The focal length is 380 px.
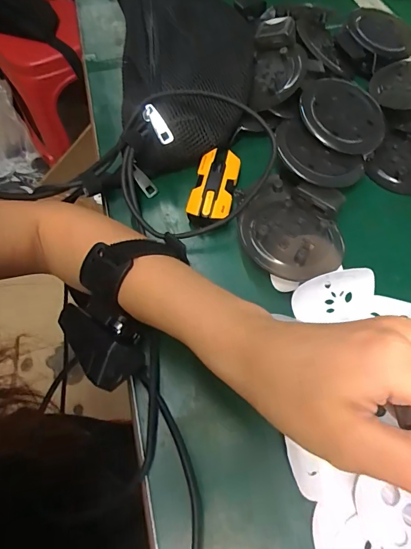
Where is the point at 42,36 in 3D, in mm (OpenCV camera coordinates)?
(-439, -642, 980)

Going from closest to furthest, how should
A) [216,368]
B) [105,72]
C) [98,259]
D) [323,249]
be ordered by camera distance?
[216,368], [98,259], [323,249], [105,72]

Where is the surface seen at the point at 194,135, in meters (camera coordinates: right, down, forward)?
(-0.010, -0.132, 0.342)

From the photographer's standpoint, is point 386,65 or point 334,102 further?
point 386,65

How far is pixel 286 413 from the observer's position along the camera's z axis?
0.559ft

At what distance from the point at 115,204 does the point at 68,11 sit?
1108 mm

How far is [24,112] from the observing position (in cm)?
119.9

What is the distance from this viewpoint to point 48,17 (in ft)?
3.369

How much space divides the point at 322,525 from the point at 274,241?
186mm

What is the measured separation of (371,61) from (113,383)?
0.419 meters

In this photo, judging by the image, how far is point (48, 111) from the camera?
3.763 feet

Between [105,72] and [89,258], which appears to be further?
[105,72]

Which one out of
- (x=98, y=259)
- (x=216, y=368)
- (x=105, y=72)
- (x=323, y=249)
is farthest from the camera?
(x=105, y=72)

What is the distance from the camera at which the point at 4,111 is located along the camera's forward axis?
1.264m

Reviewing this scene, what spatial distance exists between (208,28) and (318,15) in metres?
0.140

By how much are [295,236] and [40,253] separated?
192 millimetres

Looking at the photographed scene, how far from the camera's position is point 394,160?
351 mm

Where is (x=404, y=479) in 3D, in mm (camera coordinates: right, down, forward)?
(71, 71, 138)

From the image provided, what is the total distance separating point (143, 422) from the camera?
10.83 inches

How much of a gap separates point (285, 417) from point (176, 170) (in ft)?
0.850

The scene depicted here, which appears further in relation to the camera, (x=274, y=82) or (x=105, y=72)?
(x=105, y=72)

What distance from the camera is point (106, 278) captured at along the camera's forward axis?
0.838 ft

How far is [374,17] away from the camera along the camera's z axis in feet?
1.290
